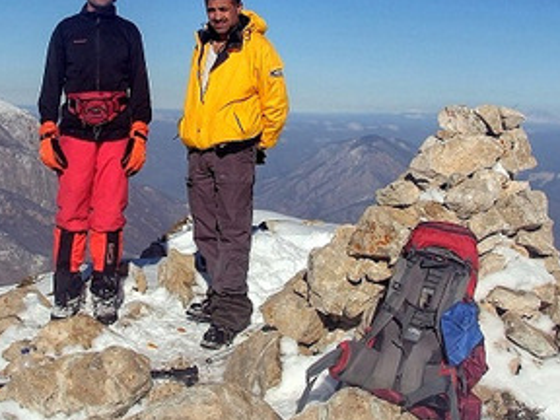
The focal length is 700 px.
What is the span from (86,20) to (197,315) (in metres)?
4.48

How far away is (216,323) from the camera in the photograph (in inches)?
393

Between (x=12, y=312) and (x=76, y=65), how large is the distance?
3.48 meters

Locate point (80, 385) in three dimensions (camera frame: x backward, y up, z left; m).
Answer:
(-7.76, -1.86, 2.16)

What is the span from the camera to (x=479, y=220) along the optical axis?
1027 cm

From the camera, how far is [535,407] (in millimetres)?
7744

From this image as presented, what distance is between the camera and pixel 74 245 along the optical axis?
381 inches

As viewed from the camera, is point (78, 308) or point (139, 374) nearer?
point (139, 374)

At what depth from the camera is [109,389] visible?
7.81m

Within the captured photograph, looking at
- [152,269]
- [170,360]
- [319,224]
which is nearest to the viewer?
[170,360]

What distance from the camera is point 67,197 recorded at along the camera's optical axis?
9.32m

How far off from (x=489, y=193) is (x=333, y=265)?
2499 millimetres

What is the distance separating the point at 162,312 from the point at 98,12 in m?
4.50

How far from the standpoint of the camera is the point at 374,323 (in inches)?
308

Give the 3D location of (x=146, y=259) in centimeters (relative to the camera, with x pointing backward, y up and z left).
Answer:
(-1257, -85, 238)

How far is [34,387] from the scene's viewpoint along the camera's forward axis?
7.82 meters

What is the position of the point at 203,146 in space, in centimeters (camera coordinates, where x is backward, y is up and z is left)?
(-944, 86, 105)

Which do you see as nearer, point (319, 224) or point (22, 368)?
point (22, 368)

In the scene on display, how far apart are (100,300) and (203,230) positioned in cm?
171

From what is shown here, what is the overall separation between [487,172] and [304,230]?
412 cm

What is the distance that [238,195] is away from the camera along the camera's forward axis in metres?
9.54

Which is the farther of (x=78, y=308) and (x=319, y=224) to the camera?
(x=319, y=224)

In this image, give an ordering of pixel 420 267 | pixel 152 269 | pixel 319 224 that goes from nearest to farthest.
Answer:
pixel 420 267, pixel 152 269, pixel 319 224
